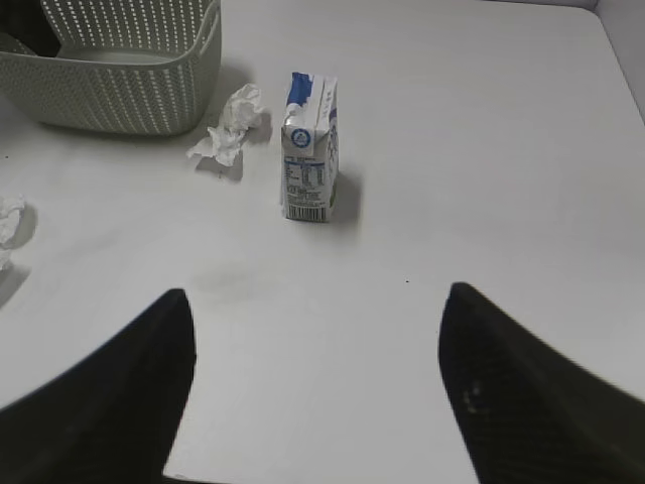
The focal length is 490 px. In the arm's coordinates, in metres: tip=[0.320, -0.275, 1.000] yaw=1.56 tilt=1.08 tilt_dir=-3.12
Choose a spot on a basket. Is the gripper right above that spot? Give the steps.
Basket: at (135, 70)
Going straight down, the gripper lands: below the picture
Offset right in the picture ≈ -0.141 m
Offset up in the picture ≈ 0.270 m
Picture right, in the arm's axes = (cos(yaw), sin(yaw)) = (cos(1.56), sin(1.56)) = (0.011, 1.000)
Picture up, in the arm's axes = (-sin(yaw), cos(yaw)) = (-1.000, 0.011)
Move = offset right * picture right + offset up * picture up = -0.141 * (0.011, 1.000) + 0.270 * (-1.000, 0.011) = (-0.272, -0.138) m
Target = tip + move = (0.320, -0.275) + (-0.272, -0.138) = (0.048, -0.413) m
Length of the move = sqrt((-0.272)^2 + (-0.138)^2) = 0.305 m
Lined up (within 0.02 m)? 0.305 >= 0.02, so no
